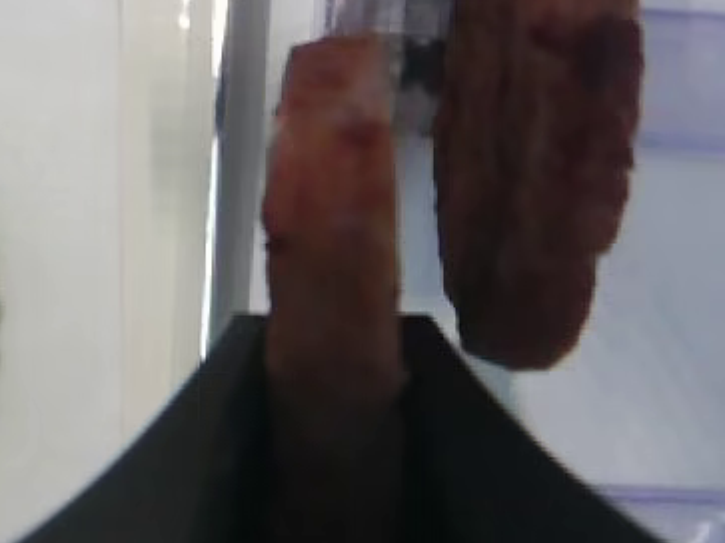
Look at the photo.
farthest of pixel column 610, row 364 and pixel column 248, row 4: Pixel column 610, row 364.
farthest of pixel column 312, row 446 and pixel column 184, row 502: Pixel column 312, row 446.
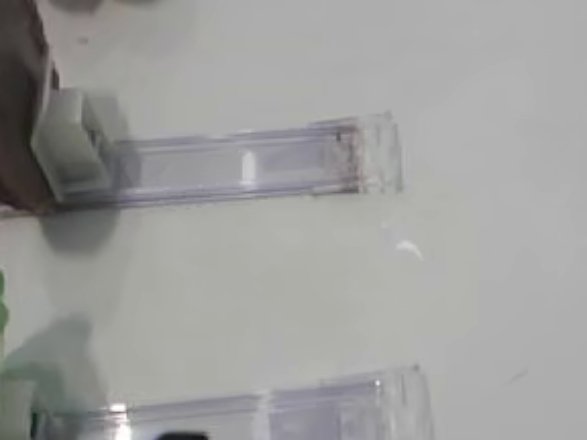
farthest of pixel column 325, row 29 and pixel column 457, row 204: Pixel column 325, row 29.
farthest of pixel column 479, row 51 and pixel column 512, row 235: Pixel column 479, row 51.
